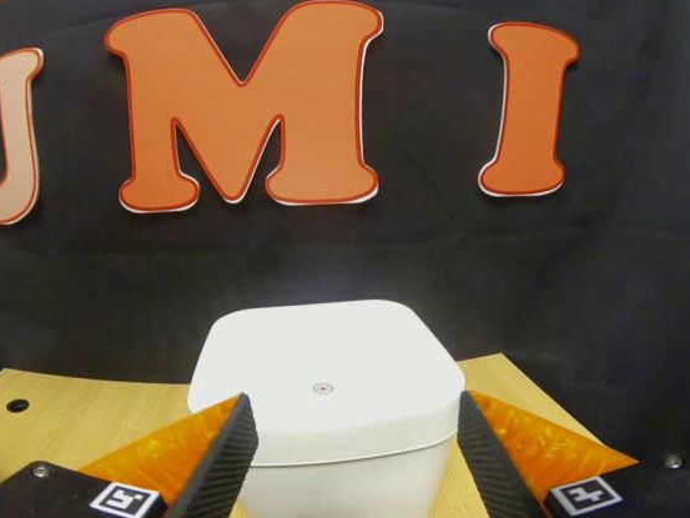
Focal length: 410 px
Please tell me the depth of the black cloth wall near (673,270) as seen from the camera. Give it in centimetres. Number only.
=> 56
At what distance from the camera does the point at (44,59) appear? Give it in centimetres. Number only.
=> 36
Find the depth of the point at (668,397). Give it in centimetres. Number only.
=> 58
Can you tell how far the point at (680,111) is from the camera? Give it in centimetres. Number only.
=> 50
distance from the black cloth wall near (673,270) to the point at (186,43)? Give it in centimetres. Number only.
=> 89
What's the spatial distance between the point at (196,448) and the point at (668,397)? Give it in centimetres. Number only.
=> 90
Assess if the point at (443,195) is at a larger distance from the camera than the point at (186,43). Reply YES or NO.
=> YES.
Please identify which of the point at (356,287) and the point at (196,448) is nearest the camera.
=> point at (196,448)
